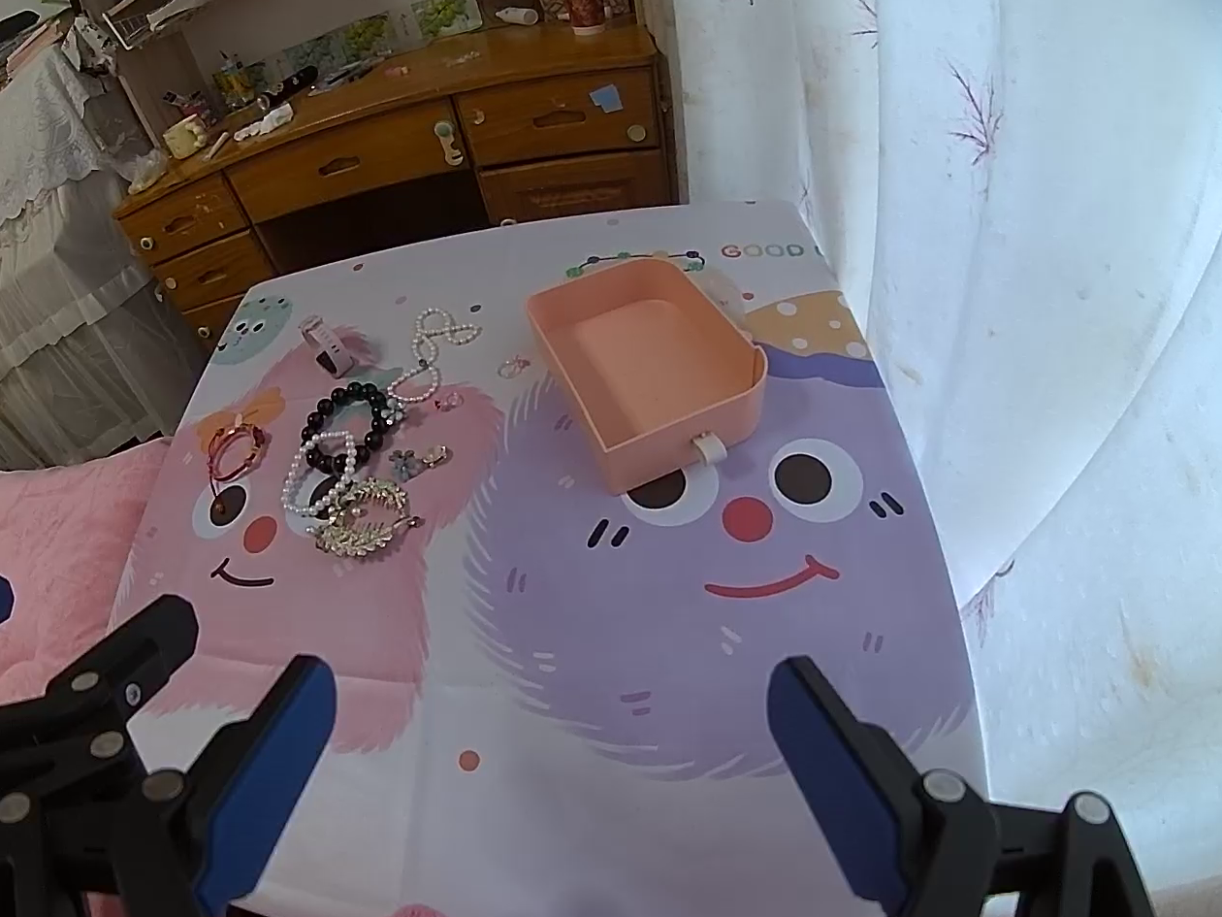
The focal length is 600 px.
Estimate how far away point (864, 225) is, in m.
0.411
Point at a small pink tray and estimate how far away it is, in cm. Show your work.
Position in the image: (654, 370)
Edges: (573, 402), (733, 326)
Size in the image = sqrt((733 - 573)**2 + (402 - 326)**2) = 177 px
True size ~ 13.3 cm
Distance = focal length * true size / size in the image = 600 * 13.3 / 177 = 45.1 cm
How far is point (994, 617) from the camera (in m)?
0.253
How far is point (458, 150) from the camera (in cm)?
90.9
